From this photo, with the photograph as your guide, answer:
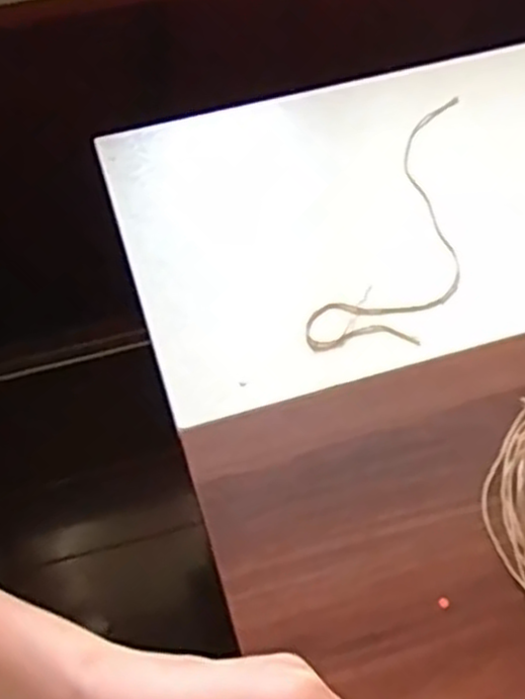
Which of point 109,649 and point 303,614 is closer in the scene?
point 109,649

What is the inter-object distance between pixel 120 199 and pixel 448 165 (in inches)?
11.20

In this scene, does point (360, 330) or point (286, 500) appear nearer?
point (286, 500)

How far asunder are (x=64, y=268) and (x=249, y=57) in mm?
535

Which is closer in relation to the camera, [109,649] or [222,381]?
[109,649]

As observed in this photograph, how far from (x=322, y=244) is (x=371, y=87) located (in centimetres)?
18.9

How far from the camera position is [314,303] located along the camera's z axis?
0.571m

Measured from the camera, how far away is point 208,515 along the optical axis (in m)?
0.485

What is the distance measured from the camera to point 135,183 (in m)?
0.630

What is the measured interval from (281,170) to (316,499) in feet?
0.935

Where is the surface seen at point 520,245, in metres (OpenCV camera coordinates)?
(0.208, -0.085, 0.619)

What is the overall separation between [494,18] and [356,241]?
1.799 ft

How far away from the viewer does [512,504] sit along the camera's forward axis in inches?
19.67

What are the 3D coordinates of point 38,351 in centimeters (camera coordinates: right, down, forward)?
(-41.7, 0.4, 139.9)

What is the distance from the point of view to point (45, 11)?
2.715 feet

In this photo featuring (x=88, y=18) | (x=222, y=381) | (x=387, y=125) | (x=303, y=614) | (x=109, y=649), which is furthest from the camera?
(x=88, y=18)

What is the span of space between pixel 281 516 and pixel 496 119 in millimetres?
424

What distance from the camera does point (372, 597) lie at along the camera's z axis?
18.50 inches

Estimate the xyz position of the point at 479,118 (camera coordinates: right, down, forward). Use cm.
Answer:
(19.8, -21.1, 68.8)

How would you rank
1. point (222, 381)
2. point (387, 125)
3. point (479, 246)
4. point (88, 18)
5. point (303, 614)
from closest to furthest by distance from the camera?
point (303, 614)
point (222, 381)
point (479, 246)
point (387, 125)
point (88, 18)

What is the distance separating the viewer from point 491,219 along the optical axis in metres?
0.632

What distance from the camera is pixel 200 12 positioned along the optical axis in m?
0.873

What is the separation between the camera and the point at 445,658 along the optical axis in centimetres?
45.4
